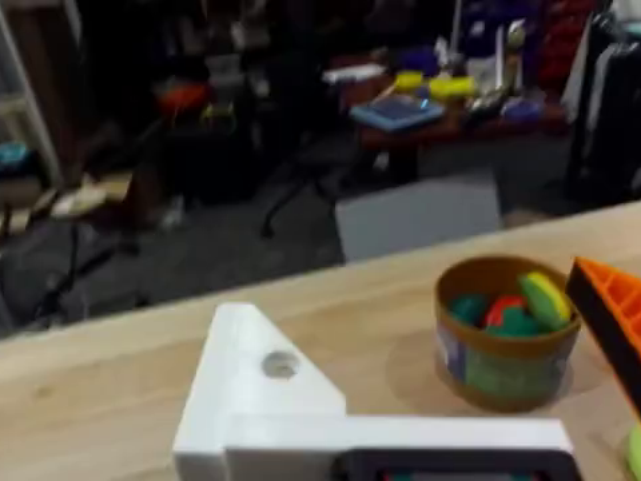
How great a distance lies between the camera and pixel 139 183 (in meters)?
2.646

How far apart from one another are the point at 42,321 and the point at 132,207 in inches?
34.49

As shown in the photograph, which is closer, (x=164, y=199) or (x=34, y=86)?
(x=34, y=86)

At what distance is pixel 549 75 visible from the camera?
3442 millimetres

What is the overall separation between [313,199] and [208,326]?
220.0 centimetres

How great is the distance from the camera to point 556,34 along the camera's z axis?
3.296 meters

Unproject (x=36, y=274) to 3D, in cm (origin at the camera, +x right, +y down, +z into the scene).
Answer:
(-125.4, 15.1, 221.2)

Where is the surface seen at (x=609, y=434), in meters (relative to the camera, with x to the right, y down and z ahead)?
(0.258, 0.173, 0.421)

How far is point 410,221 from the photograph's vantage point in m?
1.619

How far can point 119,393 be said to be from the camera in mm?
551

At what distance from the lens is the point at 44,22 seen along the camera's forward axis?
94.12 inches

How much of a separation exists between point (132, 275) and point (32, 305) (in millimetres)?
448

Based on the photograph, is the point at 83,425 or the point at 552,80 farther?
the point at 552,80

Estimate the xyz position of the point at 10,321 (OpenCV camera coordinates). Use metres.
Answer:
(-1.184, 0.309, 1.911)

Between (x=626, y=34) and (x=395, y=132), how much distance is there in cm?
122.4

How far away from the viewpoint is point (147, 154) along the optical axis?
2.687 m

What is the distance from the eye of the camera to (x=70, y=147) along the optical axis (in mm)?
2560

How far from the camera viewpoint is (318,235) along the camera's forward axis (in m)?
2.448

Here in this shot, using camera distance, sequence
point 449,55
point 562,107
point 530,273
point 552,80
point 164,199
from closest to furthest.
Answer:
1. point 530,273
2. point 562,107
3. point 449,55
4. point 164,199
5. point 552,80

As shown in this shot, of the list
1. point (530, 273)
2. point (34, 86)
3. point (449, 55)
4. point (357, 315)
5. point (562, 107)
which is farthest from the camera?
point (34, 86)

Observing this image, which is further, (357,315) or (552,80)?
(552,80)

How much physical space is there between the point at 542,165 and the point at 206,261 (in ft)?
6.468

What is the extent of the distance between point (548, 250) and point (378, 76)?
5.000ft
